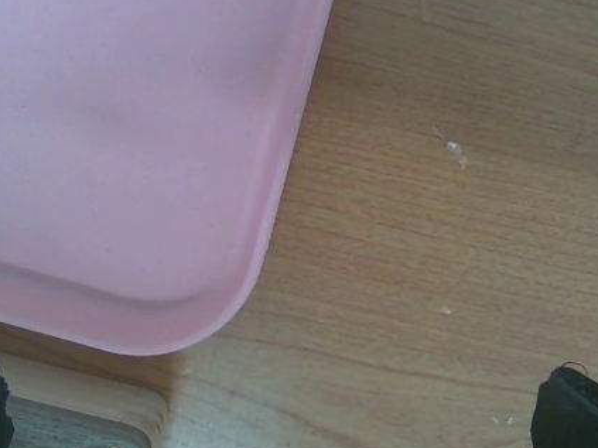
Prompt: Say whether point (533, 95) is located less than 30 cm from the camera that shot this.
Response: yes

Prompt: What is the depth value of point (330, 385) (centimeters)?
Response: 16.8 cm

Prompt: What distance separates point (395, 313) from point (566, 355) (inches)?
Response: 2.0 in

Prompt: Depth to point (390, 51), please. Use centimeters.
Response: 15.4 cm

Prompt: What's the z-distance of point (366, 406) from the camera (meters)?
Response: 0.169 m

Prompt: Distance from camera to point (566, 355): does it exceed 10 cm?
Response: yes

